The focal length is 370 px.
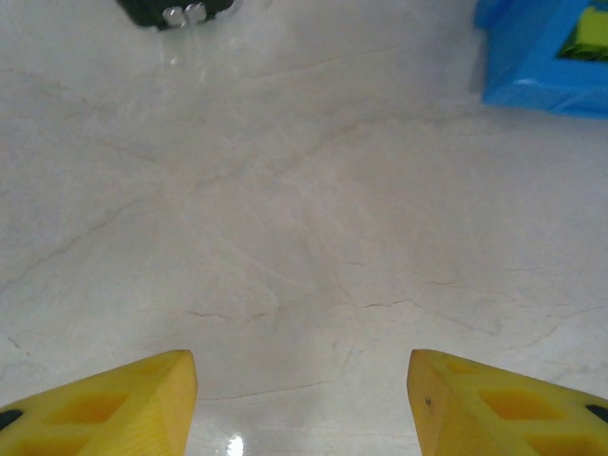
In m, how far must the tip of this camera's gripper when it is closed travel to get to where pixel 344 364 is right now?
0.153

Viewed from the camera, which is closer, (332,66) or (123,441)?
(123,441)

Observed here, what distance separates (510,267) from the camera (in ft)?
0.784

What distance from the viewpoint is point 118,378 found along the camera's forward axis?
74 millimetres

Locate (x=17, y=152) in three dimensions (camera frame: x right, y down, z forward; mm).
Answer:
(-179, -49, 235)

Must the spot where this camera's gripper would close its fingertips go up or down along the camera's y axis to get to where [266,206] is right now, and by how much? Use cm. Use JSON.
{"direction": "up", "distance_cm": 5.0}

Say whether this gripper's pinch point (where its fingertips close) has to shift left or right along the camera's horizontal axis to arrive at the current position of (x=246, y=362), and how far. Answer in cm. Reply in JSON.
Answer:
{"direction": "left", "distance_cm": 3.3}

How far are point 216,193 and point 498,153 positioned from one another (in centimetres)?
18.4

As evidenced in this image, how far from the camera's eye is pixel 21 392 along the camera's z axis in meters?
0.234

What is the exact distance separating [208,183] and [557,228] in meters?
0.227

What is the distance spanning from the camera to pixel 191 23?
0.723 feet

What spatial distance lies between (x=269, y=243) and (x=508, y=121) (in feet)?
0.576

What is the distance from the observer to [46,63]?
23.8cm

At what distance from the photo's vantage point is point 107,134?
0.777ft

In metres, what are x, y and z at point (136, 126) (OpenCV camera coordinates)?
(-0.104, -0.066, 0.237)

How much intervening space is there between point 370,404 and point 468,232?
0.414ft

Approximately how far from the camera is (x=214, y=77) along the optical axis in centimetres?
23.9

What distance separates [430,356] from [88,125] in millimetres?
244

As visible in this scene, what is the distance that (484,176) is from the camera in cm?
24.1

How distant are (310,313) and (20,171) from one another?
0.205 meters

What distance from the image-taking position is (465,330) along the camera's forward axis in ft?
0.777

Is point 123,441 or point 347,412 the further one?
point 347,412

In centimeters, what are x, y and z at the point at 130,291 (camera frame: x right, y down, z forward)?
(-10.6, 3.9, 23.4)

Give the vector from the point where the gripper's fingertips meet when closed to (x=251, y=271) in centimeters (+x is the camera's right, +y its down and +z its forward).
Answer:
(-3.1, -0.9, 14.3)

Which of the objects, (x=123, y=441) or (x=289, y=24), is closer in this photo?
(x=123, y=441)
